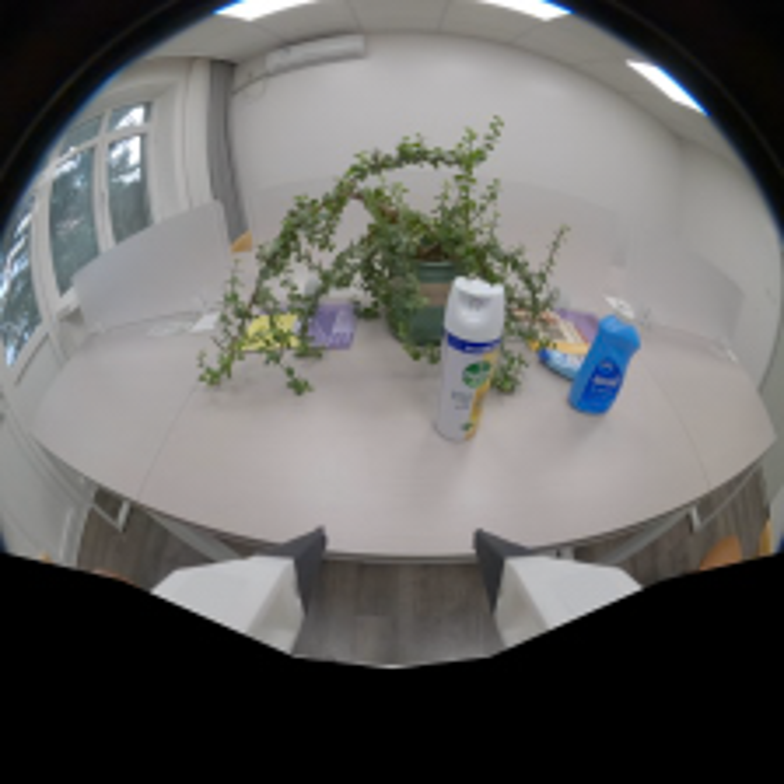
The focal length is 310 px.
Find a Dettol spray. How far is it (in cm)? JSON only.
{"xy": [467, 358], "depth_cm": 31.5}
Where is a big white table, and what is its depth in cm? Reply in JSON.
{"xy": [264, 439], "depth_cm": 41.5}
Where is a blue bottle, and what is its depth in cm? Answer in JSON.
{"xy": [603, 369], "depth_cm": 37.5}
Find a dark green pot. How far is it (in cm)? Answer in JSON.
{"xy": [425, 299], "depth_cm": 39.8}
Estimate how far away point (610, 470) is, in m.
0.354
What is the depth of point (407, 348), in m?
0.430
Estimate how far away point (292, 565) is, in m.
0.097
